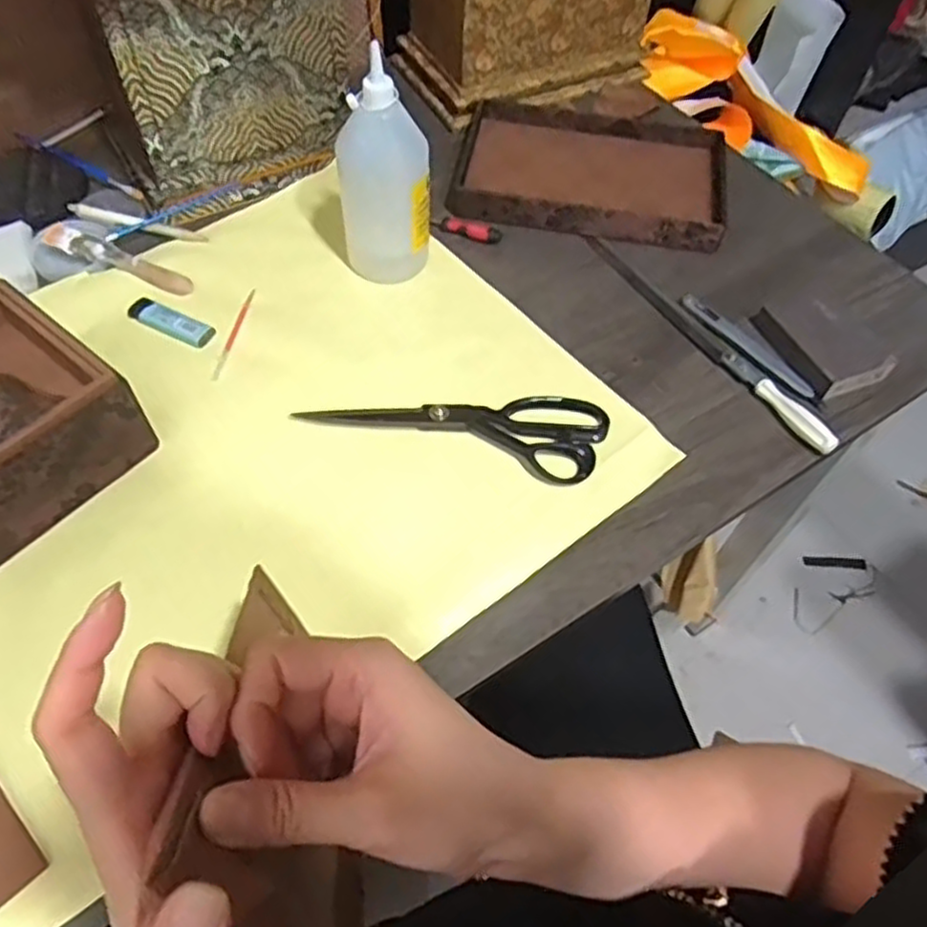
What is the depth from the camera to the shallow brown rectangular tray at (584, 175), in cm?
76.5
